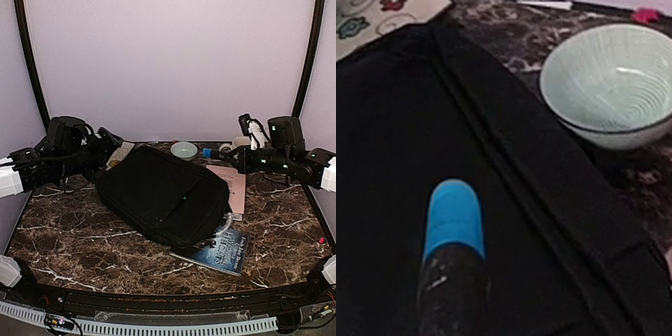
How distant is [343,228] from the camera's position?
0.356 m

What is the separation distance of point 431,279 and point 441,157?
257mm

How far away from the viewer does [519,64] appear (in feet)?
1.715

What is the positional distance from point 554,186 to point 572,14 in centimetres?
26.5

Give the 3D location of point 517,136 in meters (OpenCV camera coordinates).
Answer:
(0.009, -0.021, 0.379)

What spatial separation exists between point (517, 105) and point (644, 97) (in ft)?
0.332

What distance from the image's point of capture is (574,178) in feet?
1.138

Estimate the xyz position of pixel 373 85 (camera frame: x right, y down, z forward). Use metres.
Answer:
(-0.099, -0.064, 0.432)

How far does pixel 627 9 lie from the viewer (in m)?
0.561

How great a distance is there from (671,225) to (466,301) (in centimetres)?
29.8

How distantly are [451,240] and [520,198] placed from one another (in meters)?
0.211

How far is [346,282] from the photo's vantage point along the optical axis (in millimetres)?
332

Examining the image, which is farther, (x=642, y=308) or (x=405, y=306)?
(x=405, y=306)

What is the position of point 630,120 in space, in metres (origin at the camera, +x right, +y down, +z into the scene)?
(0.093, -0.035, 0.419)

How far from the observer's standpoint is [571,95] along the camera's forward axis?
0.426m

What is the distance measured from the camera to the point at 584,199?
334mm

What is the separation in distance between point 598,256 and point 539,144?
0.094 meters

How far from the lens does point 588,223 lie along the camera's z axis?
32.2 centimetres

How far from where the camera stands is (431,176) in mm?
372
